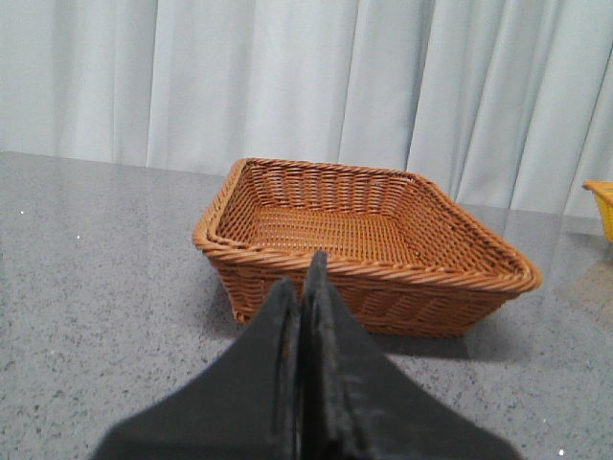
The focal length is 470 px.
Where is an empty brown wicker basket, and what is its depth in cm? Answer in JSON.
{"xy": [369, 244], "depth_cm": 50.3}
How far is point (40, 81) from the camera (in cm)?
74.4
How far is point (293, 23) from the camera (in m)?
0.718
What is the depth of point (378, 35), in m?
0.722
